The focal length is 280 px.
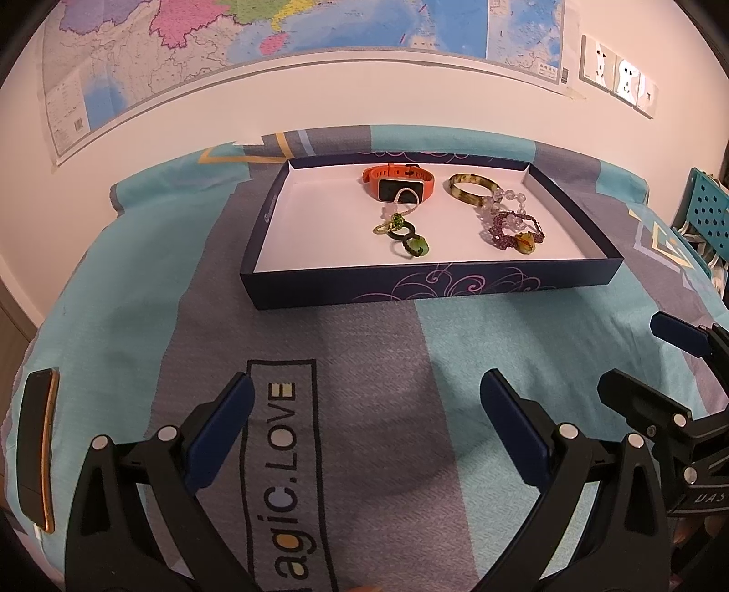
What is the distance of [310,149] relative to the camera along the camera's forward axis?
326mm

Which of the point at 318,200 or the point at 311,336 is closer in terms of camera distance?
the point at 311,336

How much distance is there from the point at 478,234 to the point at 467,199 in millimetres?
52

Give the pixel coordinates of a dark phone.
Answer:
(38, 446)

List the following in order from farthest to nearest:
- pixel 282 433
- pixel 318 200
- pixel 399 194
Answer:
1. pixel 318 200
2. pixel 399 194
3. pixel 282 433

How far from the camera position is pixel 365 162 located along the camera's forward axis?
0.931 feet

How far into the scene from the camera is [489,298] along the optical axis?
0.585 feet

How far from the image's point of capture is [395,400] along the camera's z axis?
5.28 inches

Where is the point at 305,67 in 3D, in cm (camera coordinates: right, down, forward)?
(-7.7, -28.5, 26.0)

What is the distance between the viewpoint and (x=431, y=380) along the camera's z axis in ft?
0.46

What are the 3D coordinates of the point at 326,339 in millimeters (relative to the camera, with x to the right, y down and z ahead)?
(-23, 26, 159)

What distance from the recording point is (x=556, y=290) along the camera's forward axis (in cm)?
18.1

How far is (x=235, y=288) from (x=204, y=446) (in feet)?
0.46

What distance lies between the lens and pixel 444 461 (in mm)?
111

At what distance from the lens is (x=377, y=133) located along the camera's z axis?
320 mm

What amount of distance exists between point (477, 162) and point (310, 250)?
228 mm

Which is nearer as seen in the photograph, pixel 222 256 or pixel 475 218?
pixel 222 256

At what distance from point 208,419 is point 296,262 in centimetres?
14.1
